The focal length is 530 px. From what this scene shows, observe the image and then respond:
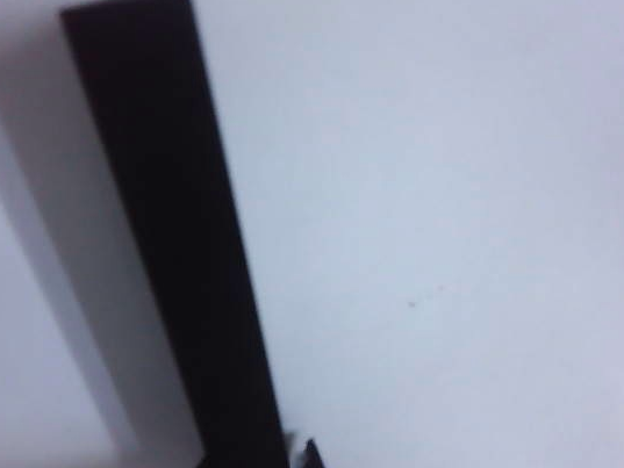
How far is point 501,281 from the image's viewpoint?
9.5cm

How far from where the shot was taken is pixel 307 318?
0.303ft

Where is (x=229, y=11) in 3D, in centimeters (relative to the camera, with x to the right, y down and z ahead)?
(-1.1, -3.0, 7.1)

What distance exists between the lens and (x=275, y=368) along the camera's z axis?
95 millimetres

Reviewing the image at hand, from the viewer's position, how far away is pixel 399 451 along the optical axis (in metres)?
0.111

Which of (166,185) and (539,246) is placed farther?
(539,246)

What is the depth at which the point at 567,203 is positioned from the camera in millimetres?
90

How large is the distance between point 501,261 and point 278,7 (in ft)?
0.183

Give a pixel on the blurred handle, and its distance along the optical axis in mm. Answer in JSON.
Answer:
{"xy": [181, 270], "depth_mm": 74}

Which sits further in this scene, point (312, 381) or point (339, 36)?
point (312, 381)

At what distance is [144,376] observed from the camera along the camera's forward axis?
9.3 centimetres

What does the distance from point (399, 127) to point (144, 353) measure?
0.057 meters

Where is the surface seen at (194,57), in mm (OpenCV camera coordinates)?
(-14, -21, 63)

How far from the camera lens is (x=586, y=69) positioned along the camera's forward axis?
7.9 centimetres

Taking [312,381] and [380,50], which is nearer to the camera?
[380,50]

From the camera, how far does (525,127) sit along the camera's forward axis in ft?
0.267

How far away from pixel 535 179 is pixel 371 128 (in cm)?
3.0
